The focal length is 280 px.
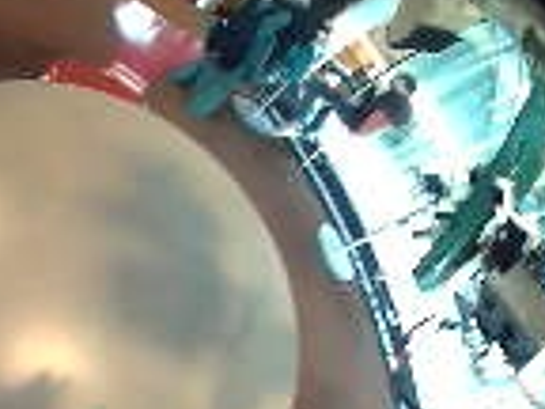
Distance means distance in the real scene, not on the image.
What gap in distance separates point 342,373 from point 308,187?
199.2cm

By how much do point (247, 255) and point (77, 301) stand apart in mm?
362

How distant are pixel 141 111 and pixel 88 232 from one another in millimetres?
372

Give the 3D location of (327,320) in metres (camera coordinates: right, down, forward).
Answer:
(0.471, 0.864, 2.205)

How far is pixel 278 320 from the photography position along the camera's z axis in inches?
21.98

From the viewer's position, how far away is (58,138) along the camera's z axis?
43.5 cm

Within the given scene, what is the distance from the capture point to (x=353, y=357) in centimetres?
226.0

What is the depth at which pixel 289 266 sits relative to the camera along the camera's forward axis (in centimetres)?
218.2

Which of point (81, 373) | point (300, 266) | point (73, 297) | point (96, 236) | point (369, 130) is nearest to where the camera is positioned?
point (81, 373)

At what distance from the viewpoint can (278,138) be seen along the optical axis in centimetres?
363.5

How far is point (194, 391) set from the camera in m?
0.33

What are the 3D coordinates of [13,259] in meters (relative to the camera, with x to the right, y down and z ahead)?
(-0.314, 0.033, 0.263)

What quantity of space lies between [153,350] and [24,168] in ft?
1.14

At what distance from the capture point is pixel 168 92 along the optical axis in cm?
247.8

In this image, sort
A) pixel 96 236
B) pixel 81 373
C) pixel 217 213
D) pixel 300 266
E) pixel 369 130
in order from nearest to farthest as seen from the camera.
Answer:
pixel 81 373
pixel 96 236
pixel 217 213
pixel 300 266
pixel 369 130

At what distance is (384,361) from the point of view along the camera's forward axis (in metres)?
2.71

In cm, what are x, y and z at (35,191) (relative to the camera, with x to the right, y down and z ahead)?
(-32.8, -5.5, 34.5)

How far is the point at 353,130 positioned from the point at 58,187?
276.4 cm

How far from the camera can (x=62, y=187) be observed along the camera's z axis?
0.38 metres

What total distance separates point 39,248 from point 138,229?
16.1 centimetres

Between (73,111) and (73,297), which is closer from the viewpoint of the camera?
(73,297)

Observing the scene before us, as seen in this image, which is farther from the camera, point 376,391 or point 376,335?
point 376,335
